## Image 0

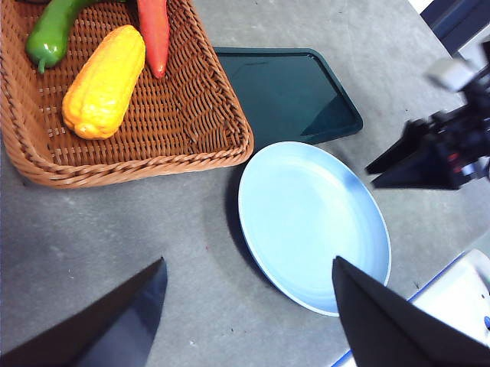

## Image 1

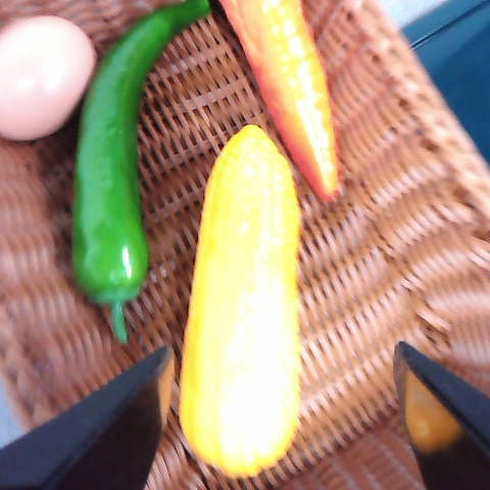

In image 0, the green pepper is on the left.
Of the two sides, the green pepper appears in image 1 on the left.
